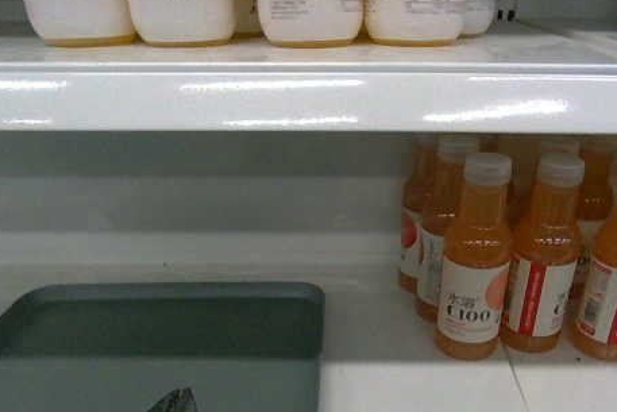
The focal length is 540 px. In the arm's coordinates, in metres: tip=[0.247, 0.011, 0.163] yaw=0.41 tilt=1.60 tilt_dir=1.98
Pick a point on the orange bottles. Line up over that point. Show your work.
Orange bottles: pixel (550, 258)
Spot straight below the gripper: below the image
Offset right in the image ≈ 0.166 m
Offset up in the image ≈ 0.372 m
Image right, in the arm's axes = (cos(yaw), sin(yaw)) = (cos(0.41), sin(0.41)) = (0.917, 0.399)
Image up, in the arm's axes = (-sin(yaw), cos(yaw)) = (-0.399, 0.917)
Move = offset right · image right + offset up · image up = 0.166 · (0.917, 0.399) + 0.372 · (-0.399, 0.917) = (0.004, 0.407) m
Goal = tip + move = (0.247, 0.011) + (0.004, 0.407) = (0.251, 0.418) m
Length of the move = √(0.004² + 0.407²) = 0.407 m
Already lined up (within 0.02 m)? 0.407 ≥ 0.02, so no
